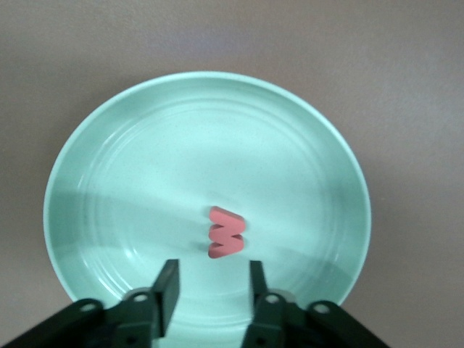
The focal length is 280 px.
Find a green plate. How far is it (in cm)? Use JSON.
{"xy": [131, 160], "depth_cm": 17.4}
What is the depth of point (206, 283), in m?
0.21
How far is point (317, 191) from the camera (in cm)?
18.3
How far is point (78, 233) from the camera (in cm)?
18.0
